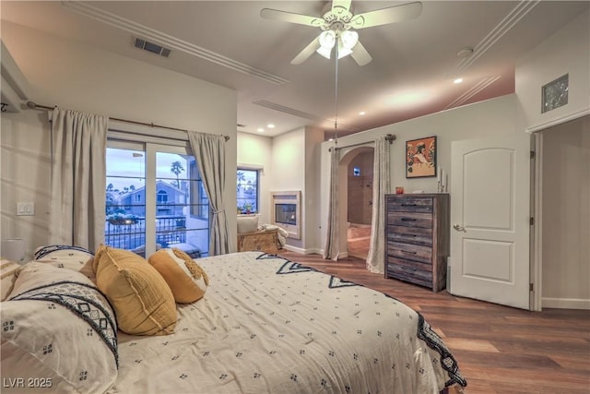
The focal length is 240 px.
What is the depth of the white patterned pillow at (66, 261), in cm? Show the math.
Endpoints: (34, 253), (95, 275)
True span ≈ 36.9 cm
Apparent span = √((95 - 34)² + (275 - 253)²) = 65 px
Depth = focal length · true span / apparent span = 240 · 36.9 / 65 = 136.2 cm
